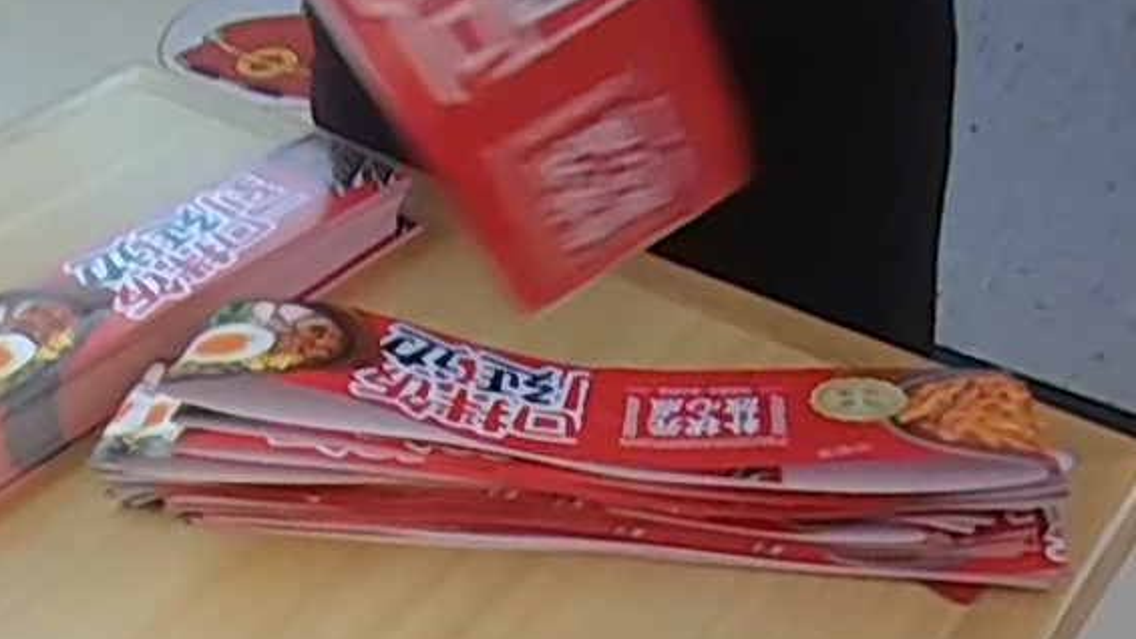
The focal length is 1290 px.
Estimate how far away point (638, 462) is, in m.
0.49
